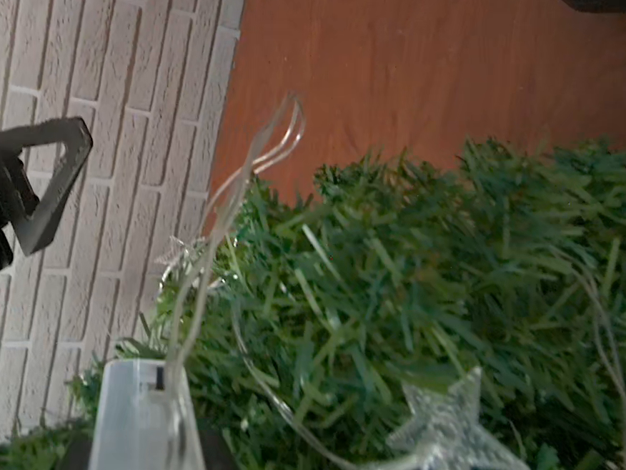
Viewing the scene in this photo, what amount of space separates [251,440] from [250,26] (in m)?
0.653

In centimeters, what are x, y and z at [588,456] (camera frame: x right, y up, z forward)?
(7.8, -6.2, 19.2)

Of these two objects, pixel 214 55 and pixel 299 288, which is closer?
pixel 299 288

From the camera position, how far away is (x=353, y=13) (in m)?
0.561

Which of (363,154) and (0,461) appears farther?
(363,154)

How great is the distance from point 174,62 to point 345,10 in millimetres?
304

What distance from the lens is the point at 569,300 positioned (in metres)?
0.203

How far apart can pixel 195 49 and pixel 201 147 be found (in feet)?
0.508

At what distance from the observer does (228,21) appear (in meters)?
0.781

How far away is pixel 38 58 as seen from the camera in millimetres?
600

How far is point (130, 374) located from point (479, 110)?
419 millimetres

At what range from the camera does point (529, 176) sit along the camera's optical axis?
21.8 centimetres

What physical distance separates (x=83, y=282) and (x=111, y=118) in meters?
0.259

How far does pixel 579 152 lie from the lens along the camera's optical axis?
8.87 inches

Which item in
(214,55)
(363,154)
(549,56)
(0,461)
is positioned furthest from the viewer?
(214,55)

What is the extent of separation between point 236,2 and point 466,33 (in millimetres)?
444

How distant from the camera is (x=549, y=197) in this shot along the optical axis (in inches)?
8.45

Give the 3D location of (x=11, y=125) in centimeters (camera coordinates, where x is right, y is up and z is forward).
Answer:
(-43.0, 14.7, 60.1)

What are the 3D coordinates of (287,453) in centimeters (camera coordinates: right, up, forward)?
(-0.9, -5.8, 15.0)

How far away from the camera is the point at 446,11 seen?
0.481 metres

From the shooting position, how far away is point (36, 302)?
0.690 metres

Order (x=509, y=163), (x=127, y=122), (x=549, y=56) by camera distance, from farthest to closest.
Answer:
(x=127, y=122) → (x=549, y=56) → (x=509, y=163)

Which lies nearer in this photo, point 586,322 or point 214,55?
point 586,322
